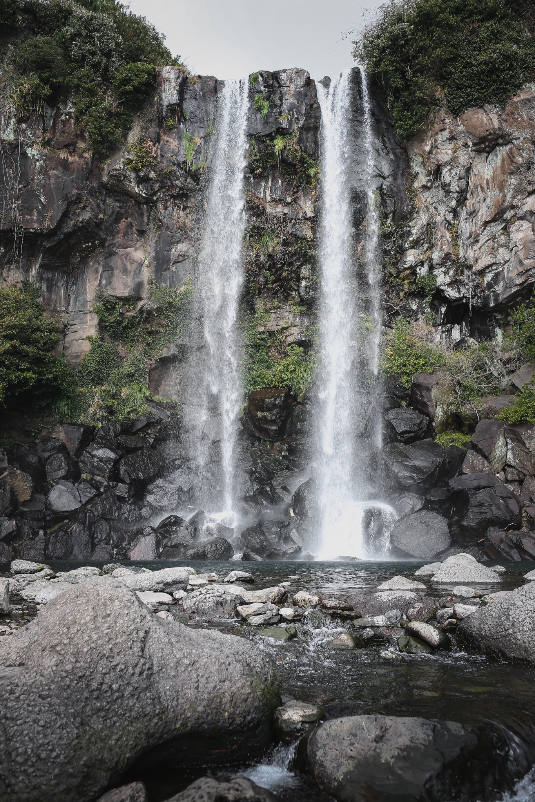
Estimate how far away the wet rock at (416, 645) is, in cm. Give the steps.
Edge pixels: (397, 645), (429, 646)
True span ≈ 37.2 cm
Apparent span = √((429 - 397)² + (646 - 645)²) = 32 px
Focal length ≈ 470 px
Depth = focal length · true span / apparent span = 470 · 37.2 / 32 = 546.4 cm
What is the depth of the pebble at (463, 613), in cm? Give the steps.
Edge pixels: (452, 609), (477, 609)
True span ≈ 31.8 cm
Apparent span = 477 - 452 = 25 px
Depth = focal length · true span / apparent span = 470 · 31.8 / 25 = 597.8 cm
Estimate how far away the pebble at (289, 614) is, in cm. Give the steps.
Edge pixels: (279, 613), (303, 614)
True span ≈ 33.9 cm
Apparent span = √((303 - 279)² + (614 - 613)²) = 24 px
Depth = focal length · true span / apparent span = 470 · 33.9 / 24 = 663.9 cm
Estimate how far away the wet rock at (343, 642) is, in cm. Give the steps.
Edge pixels: (327, 643), (356, 643)
True span ≈ 32.9 cm
Apparent span = 356 - 327 = 29 px
Depth = focal length · true span / apparent span = 470 · 32.9 / 29 = 533.2 cm
